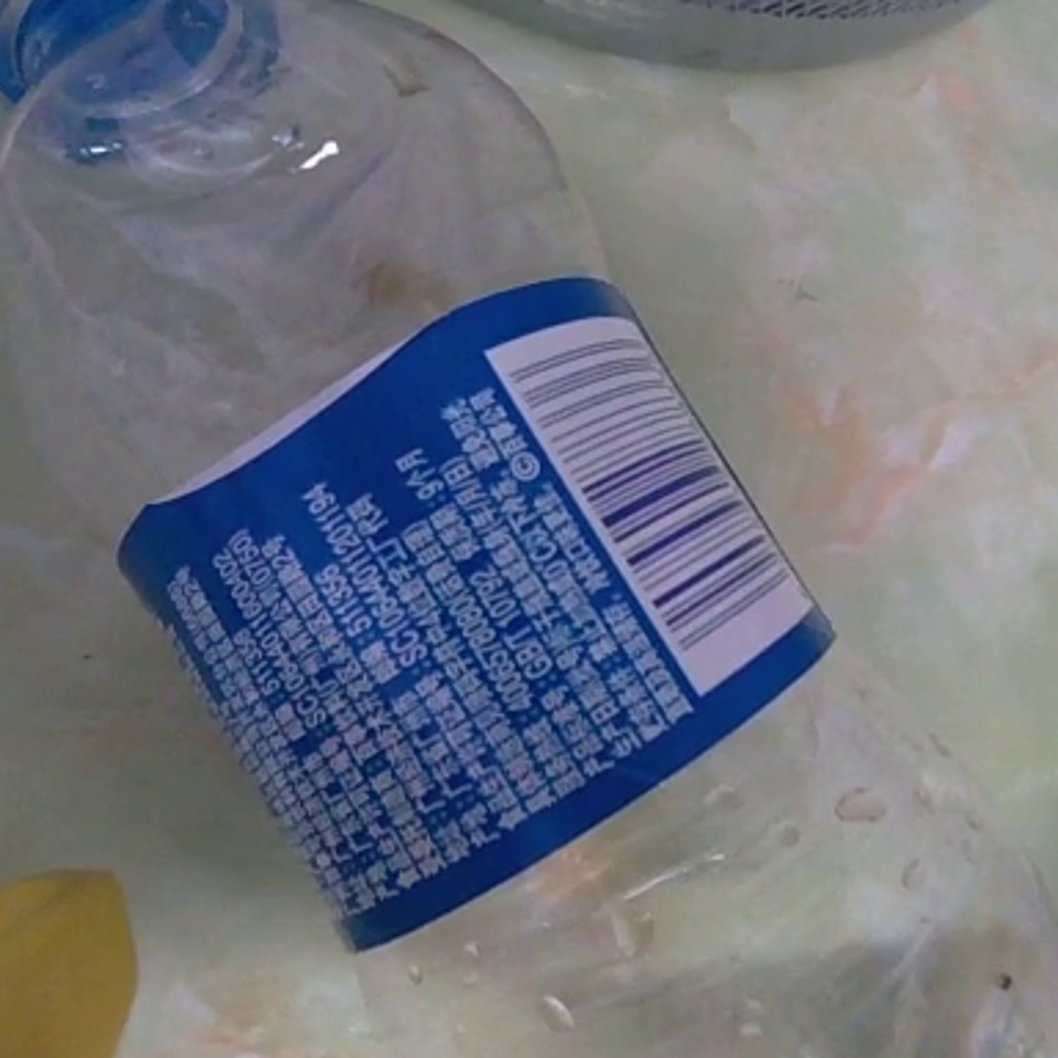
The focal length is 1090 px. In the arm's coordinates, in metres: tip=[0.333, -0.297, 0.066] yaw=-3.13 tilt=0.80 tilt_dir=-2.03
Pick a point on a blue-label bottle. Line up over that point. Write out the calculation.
Blue-label bottle: at (464, 610)
Spot straight below the gripper: (613, 863)
Error right in the image ≈ -0.017 m
Error up in the image ≈ 0.020 m
Image right, in the arm's axes = (cos(yaw), sin(yaw)) = (cos(-3.13), sin(-3.13)) = (-1.000, -0.012)
Image up, in the arm's axes = (-sin(yaw), cos(yaw)) = (0.012, -1.000)
Move = error right × image right + error up × image up = -0.017 × (-1.000, -0.012) + 0.020 × (0.012, -1.000) = (0.017, -0.020) m
Target = tip + move = (0.333, -0.297) + (0.017, -0.020) = (0.350, -0.317) m
Length of the move = √(0.017² + (-0.020)²) = 0.026 m
Lined up to begin with (within 0.02 m)? 0.026 ≥ 0.02, so no
